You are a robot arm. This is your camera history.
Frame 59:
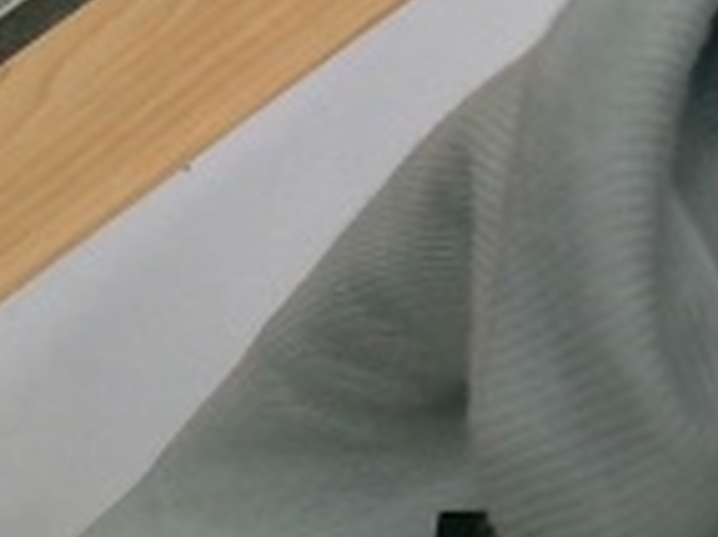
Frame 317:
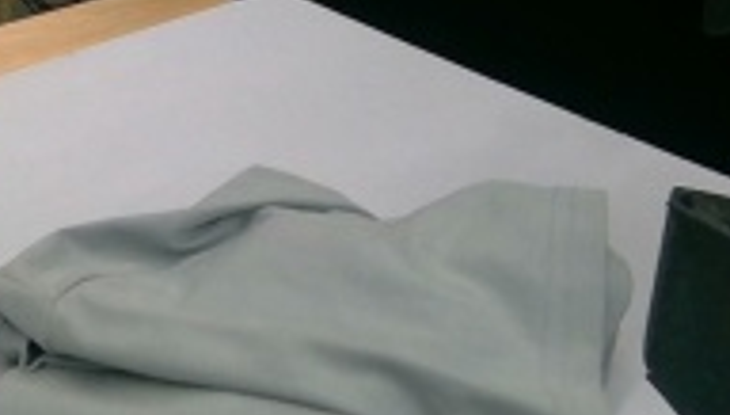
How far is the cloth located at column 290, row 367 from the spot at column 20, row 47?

Straight line: 37.9 cm.

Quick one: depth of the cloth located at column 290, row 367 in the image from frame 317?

24.9 cm, roughly.

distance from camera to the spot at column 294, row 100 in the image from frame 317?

The spot at column 294, row 100 in the image from frame 317 sits about 48.6 cm away.

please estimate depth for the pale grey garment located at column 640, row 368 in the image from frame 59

Approximately 7.3 cm.

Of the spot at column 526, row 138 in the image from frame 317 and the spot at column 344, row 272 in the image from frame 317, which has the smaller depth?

The spot at column 344, row 272 in the image from frame 317 is closest.

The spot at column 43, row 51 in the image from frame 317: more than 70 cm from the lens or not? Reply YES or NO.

NO

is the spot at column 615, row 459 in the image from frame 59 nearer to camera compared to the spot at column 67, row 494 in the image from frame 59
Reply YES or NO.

YES

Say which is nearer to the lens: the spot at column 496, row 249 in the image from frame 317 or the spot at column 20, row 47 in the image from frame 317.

the spot at column 496, row 249 in the image from frame 317

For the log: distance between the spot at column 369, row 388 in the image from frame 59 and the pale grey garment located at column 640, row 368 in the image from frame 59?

approx 7.7 cm

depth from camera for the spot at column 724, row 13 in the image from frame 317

I'd say 33.9 cm.

